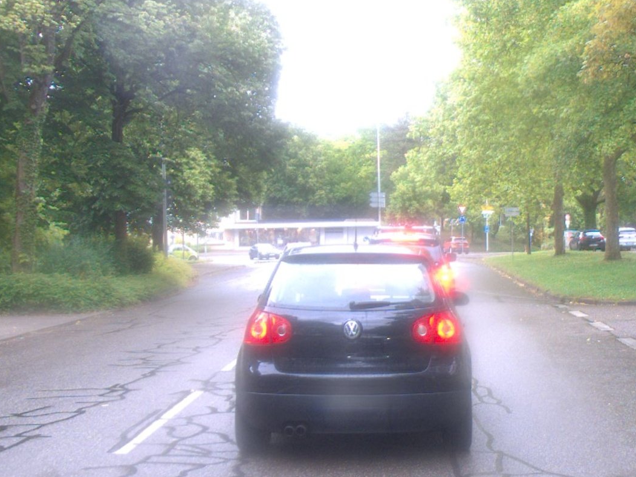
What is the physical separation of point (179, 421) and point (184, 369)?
3.37 m

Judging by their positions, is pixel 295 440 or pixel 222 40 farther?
pixel 222 40

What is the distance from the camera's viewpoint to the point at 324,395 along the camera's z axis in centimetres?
655

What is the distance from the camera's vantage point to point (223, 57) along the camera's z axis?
96.6ft

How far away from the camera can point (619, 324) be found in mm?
17068

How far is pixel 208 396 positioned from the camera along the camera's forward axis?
393 inches

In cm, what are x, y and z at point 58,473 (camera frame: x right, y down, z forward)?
(-170, 148, 668)

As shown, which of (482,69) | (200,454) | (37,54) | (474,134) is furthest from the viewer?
(474,134)

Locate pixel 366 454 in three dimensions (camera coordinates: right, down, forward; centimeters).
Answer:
(31, 136, 642)

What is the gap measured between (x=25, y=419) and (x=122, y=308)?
16.2 m

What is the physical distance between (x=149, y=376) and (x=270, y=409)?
513cm

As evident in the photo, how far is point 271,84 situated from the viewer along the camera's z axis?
3276 centimetres

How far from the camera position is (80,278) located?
25.4m

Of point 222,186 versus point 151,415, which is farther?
point 222,186

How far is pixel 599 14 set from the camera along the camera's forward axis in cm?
1289

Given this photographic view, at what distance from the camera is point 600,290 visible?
2439cm

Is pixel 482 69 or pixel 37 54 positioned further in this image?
pixel 482 69

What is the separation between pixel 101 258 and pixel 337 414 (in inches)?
866

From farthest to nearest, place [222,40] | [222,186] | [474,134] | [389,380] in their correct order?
[222,186], [474,134], [222,40], [389,380]

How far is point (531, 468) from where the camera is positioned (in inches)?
259

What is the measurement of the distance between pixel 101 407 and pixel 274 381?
334 cm

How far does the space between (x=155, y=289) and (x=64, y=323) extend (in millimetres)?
7958

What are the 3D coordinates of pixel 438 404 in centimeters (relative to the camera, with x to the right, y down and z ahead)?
(80, 106, 649)
